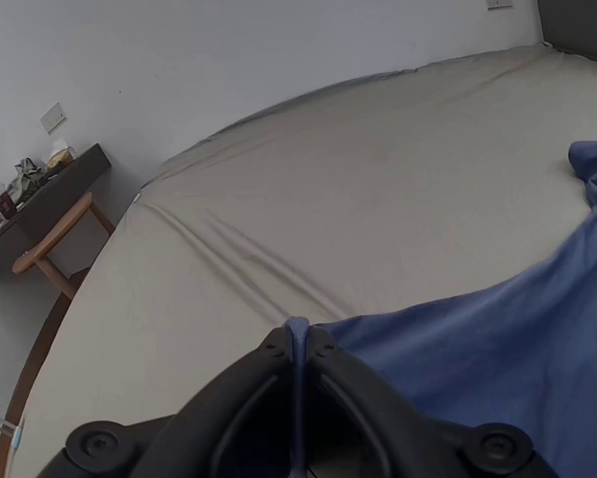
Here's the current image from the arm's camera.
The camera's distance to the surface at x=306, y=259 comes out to 16.1 inches.
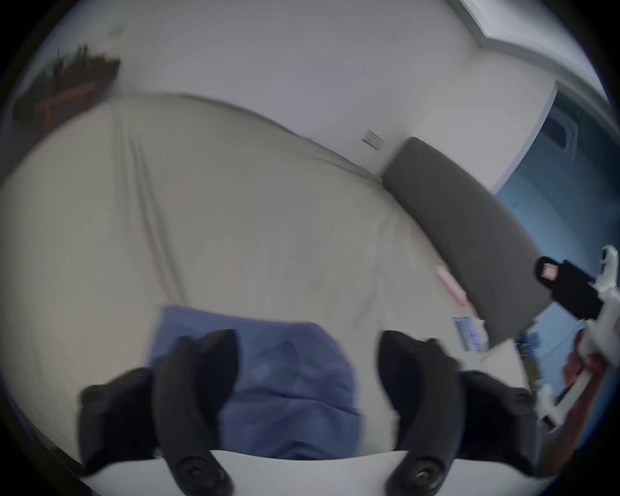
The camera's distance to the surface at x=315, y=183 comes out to 26.7 inches.
